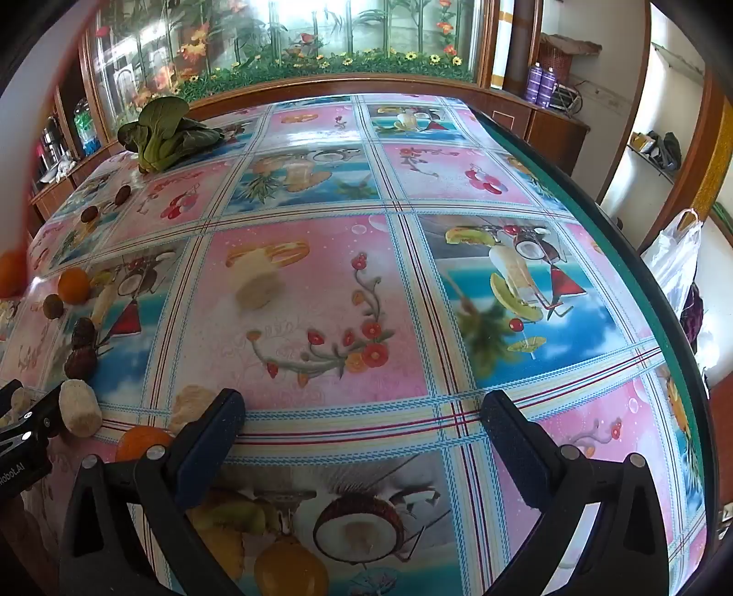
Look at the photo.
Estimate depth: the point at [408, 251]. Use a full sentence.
The depth of the point at [408, 251] is 16.5 centimetres.

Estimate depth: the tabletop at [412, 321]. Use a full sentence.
The depth of the tabletop at [412, 321] is 13.5 centimetres.

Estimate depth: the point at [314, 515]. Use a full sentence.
The depth of the point at [314, 515] is 8.3 centimetres.

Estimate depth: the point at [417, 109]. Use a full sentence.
The depth of the point at [417, 109] is 34.1 centimetres.

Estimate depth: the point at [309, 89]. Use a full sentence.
The depth of the point at [309, 89] is 82.6 centimetres.

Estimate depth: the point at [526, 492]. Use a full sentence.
The depth of the point at [526, 492] is 6.4 centimetres.

